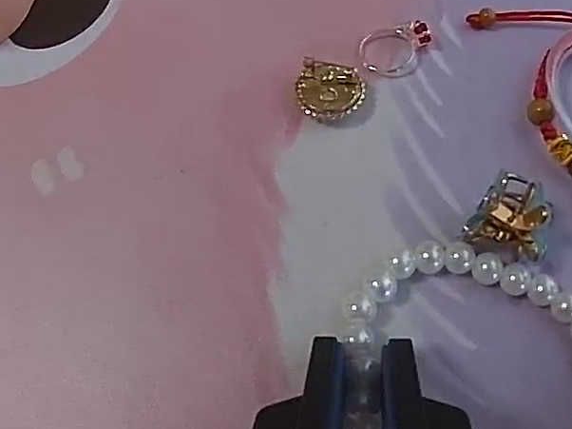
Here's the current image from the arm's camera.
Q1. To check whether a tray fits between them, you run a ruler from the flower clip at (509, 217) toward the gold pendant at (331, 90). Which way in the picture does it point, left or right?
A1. Left

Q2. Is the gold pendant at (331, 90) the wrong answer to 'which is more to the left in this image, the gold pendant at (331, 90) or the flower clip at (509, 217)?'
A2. No

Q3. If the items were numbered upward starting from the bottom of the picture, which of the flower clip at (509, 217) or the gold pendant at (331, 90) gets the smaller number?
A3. The flower clip

